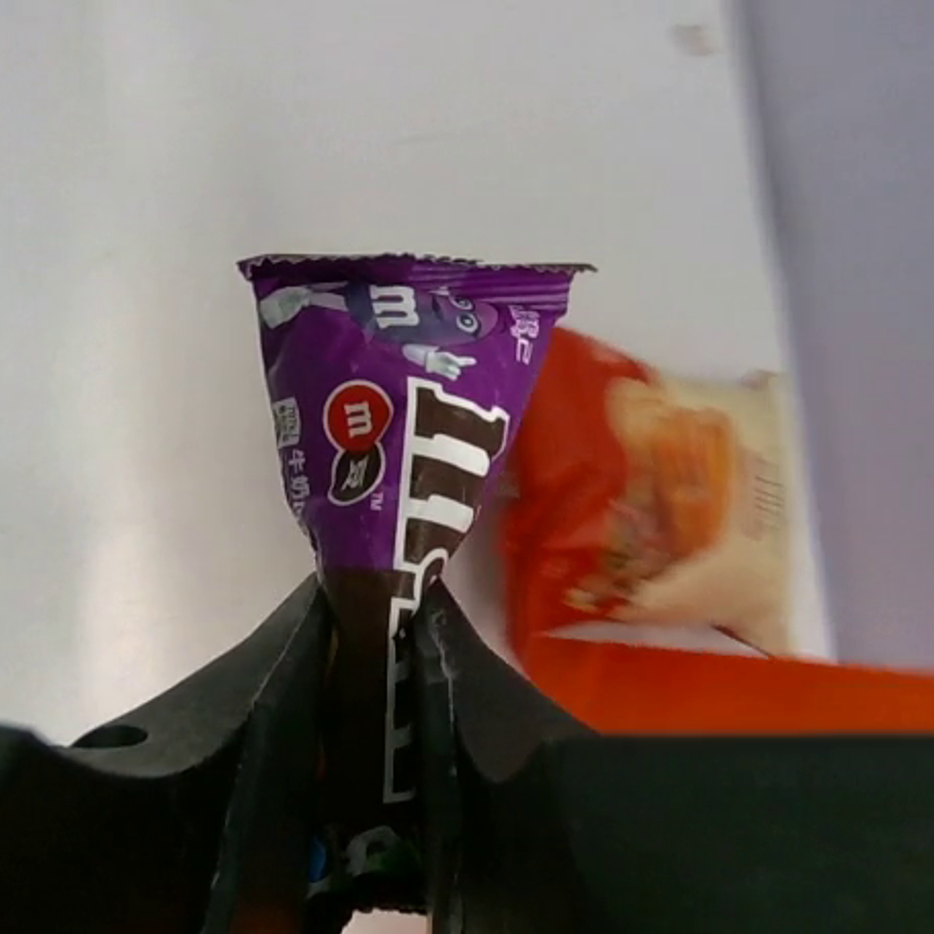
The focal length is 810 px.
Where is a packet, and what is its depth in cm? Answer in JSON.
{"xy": [646, 517], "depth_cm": 38.7}
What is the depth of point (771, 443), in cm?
44.3
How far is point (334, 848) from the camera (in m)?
0.113
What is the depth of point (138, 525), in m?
0.370
